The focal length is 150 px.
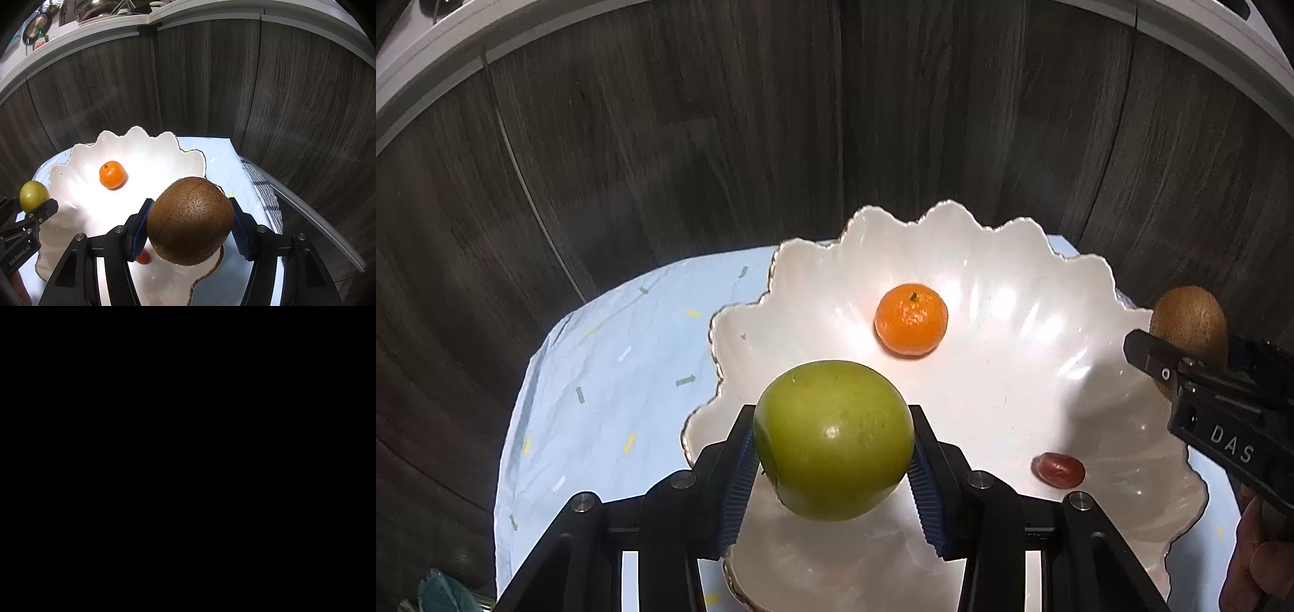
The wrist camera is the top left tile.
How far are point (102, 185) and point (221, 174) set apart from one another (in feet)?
0.68

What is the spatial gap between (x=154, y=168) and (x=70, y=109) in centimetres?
37.5

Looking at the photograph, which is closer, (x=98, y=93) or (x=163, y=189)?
(x=163, y=189)

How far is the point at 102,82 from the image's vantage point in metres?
0.34

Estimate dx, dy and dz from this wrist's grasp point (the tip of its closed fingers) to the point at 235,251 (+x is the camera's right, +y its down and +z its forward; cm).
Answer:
(5.6, 7.6, 2.2)

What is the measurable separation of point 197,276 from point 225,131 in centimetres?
31.2

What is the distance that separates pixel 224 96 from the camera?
28.8cm

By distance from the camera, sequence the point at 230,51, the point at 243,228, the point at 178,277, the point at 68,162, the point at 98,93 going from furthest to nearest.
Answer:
the point at 98,93
the point at 230,51
the point at 68,162
the point at 178,277
the point at 243,228

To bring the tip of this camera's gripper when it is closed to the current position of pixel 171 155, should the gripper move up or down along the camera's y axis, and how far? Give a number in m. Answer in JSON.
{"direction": "up", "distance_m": 0.047}

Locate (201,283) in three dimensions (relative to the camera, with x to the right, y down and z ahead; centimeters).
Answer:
(1.5, 14.3, 12.6)

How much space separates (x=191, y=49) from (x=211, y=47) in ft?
0.22

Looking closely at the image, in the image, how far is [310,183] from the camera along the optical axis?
0.21 metres

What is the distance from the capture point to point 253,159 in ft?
1.02

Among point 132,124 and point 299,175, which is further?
point 132,124

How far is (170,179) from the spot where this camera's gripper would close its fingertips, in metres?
0.09

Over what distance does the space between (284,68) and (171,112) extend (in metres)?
0.41

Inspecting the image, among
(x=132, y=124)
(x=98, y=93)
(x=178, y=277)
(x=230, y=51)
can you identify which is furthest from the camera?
(x=132, y=124)

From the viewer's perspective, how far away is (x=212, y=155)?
0.889 feet

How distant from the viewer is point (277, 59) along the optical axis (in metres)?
0.16

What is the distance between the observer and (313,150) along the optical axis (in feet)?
0.59

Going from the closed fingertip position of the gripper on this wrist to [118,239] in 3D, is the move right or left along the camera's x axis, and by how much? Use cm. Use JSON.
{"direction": "left", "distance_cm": 3.9}

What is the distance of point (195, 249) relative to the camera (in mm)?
68

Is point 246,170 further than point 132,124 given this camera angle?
No

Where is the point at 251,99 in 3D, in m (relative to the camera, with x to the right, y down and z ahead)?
(0.118, -0.120, 0.242)

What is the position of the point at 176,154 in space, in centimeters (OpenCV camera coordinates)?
(-1.9, -1.1, 20.6)

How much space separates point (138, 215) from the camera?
86 mm

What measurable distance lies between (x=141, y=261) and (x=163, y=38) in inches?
20.59
